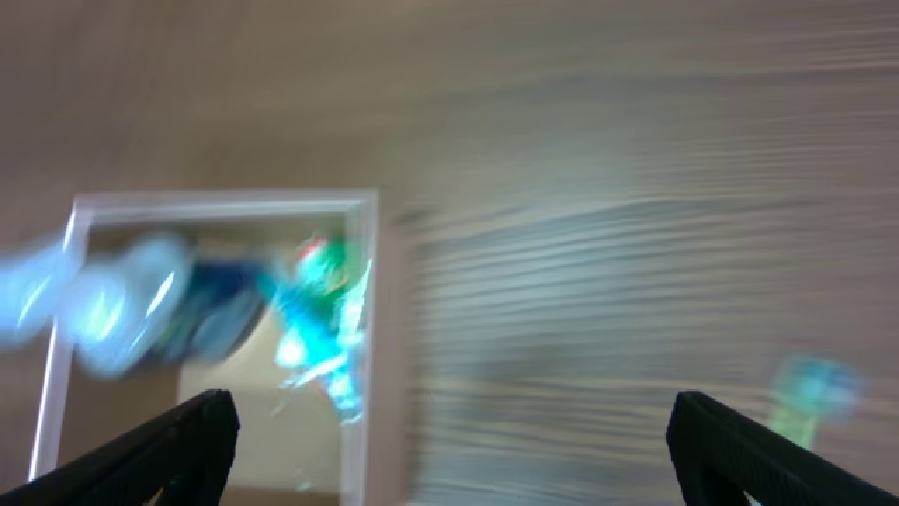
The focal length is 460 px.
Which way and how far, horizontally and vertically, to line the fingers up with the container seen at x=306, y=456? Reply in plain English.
Needs 10 cm left and 20 cm down to point at the container seen at x=306, y=456.

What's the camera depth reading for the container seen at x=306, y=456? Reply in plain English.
It's roughly 32 cm from the lens.

